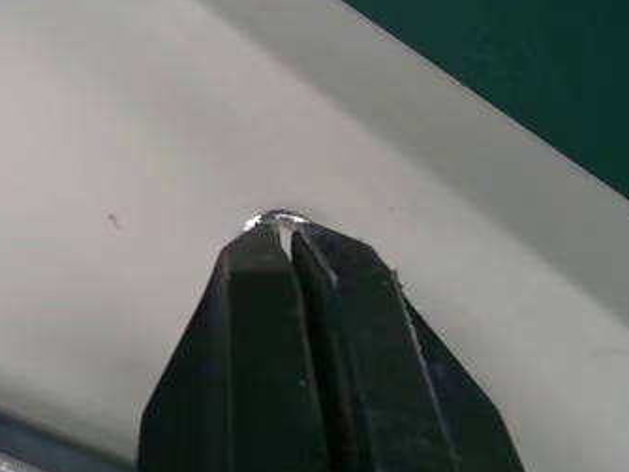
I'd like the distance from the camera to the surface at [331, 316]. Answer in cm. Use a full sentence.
Seen from the camera, the surface at [331, 316] lies at a depth of 7.3 cm.
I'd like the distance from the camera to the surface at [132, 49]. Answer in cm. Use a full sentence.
Seen from the camera, the surface at [132, 49] lies at a depth of 18.1 cm.
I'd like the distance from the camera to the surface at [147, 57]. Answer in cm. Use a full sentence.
Seen from the camera, the surface at [147, 57] lies at a depth of 18.1 cm.
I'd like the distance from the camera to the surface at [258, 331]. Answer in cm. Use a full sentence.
Seen from the camera, the surface at [258, 331] lies at a depth of 7.0 cm.
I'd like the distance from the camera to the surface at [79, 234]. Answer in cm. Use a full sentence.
Seen from the camera, the surface at [79, 234] lies at a depth of 16.7 cm.
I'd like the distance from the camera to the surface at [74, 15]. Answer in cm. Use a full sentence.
Seen from the camera, the surface at [74, 15] lies at a depth of 18.4 cm.
